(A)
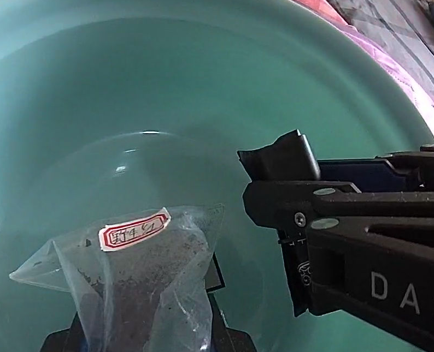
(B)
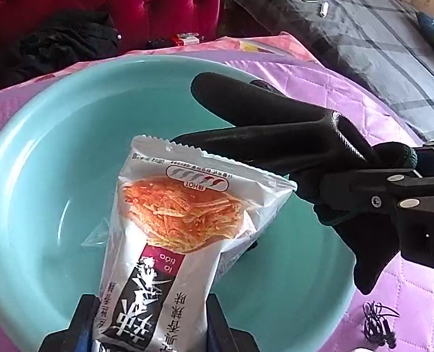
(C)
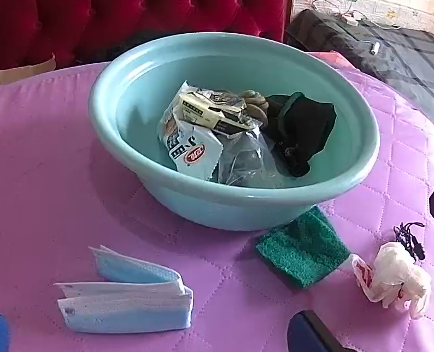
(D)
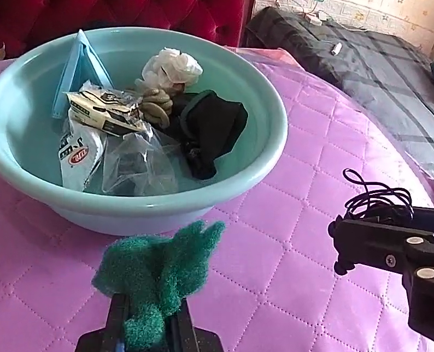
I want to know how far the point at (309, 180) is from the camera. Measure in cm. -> About 37.8 centimeters from the camera.
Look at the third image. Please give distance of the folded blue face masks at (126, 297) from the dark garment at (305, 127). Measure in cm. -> Estimated: 23.7 centimeters.
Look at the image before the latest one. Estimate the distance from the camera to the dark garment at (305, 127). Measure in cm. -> 33.5 centimeters, roughly.
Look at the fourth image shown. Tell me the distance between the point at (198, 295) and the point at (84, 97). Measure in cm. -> I'd say 19.2 centimeters.
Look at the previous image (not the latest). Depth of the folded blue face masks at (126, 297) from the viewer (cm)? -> I'd say 20.8 centimeters.
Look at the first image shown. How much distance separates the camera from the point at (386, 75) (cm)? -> Its depth is about 16.3 centimeters.
